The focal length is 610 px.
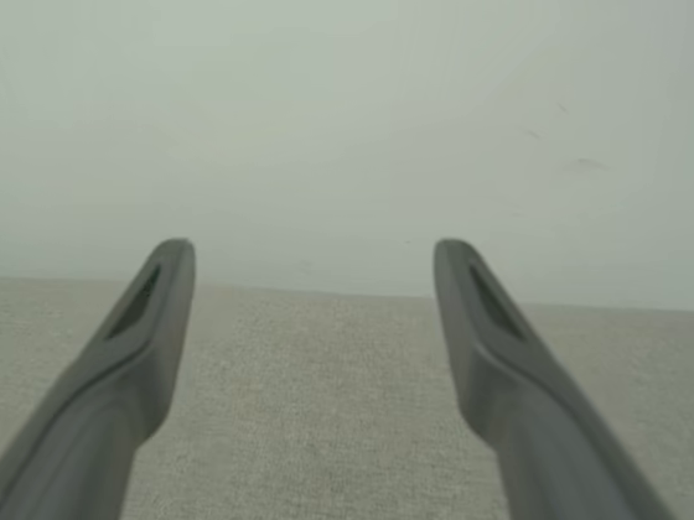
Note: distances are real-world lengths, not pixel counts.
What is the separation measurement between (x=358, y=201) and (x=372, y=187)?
0.020m

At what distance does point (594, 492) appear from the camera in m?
0.067

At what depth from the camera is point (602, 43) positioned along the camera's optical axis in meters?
0.536

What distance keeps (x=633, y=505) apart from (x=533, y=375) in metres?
0.019

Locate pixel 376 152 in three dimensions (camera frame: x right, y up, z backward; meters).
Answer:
(0.028, 0.107, -0.595)

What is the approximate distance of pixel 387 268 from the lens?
25.46 inches

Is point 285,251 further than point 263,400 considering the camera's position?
Yes

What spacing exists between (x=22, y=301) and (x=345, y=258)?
0.314 m

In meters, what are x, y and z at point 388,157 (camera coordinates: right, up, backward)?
(0.040, 0.102, -0.596)

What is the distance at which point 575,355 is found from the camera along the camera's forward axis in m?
0.409

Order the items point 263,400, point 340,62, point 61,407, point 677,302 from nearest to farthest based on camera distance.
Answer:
point 61,407 < point 263,400 < point 340,62 < point 677,302

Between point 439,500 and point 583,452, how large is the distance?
24.2 centimetres

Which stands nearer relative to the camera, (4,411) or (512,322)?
(512,322)

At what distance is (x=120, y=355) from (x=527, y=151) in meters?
0.553

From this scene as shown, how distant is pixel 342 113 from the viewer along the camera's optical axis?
58.1 cm

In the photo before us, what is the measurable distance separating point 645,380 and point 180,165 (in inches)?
18.14

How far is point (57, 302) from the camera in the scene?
473 mm

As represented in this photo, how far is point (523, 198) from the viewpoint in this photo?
601 mm

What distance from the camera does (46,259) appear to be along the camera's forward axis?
2.245ft

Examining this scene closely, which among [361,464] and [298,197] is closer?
[361,464]

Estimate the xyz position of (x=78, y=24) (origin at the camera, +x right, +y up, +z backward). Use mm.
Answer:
(-265, 234, -566)

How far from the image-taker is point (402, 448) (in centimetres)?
32.4

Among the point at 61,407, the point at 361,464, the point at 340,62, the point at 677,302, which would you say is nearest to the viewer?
the point at 61,407
